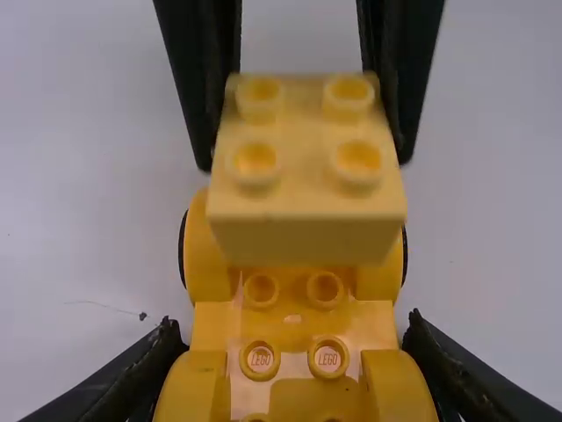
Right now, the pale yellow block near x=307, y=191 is 5.3 cm from the gripper tips.
